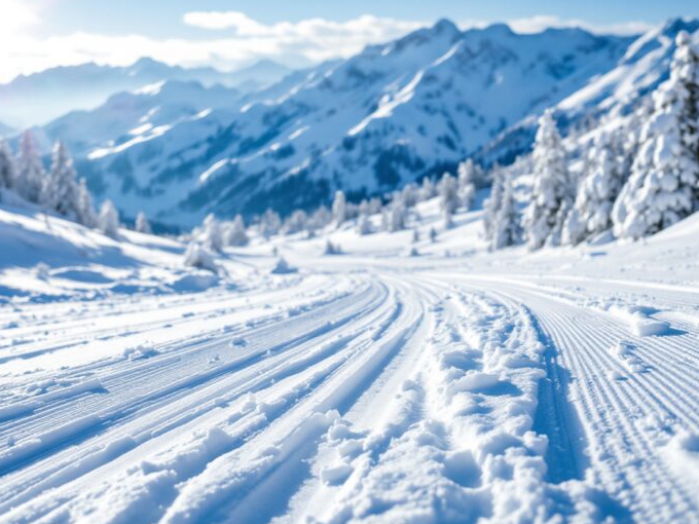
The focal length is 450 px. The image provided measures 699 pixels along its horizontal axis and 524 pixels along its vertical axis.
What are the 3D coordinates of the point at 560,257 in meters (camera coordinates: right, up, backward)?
(11.19, 0.24, -24.22)

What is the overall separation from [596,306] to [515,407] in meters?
5.30

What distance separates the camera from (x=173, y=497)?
2.64 meters

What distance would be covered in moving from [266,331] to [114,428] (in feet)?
13.5

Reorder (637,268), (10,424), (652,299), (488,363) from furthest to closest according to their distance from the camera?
(637,268)
(652,299)
(488,363)
(10,424)

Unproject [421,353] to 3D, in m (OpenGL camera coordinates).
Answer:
(0.89, -1.14, -5.62)

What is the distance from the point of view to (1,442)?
334cm

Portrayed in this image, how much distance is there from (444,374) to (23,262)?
2205 cm

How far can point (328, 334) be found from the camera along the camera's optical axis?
731 centimetres

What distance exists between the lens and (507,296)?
10.8 metres

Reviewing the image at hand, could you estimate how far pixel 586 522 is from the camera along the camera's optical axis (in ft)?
7.09

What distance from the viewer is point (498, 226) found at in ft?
157

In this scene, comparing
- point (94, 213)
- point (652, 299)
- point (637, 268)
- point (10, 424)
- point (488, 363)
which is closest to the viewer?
point (10, 424)

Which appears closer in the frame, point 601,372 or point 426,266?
point 601,372

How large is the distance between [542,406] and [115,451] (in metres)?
3.23

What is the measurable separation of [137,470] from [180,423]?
0.78 meters

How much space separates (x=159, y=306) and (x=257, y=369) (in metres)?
7.81

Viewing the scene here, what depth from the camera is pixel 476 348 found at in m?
5.50

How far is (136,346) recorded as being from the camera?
6451 millimetres

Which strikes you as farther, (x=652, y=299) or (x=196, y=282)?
(x=196, y=282)

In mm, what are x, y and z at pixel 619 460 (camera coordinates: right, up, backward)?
(1581, -1167, -2687)

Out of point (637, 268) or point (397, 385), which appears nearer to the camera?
point (397, 385)

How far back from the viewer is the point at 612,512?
2.27m
